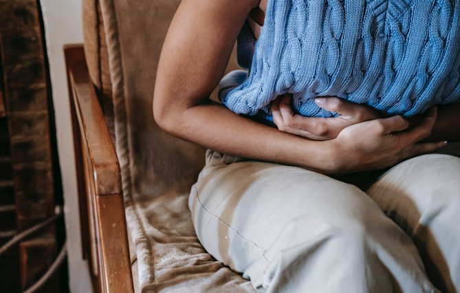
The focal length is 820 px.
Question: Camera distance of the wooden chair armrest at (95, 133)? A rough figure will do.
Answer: about 119 cm

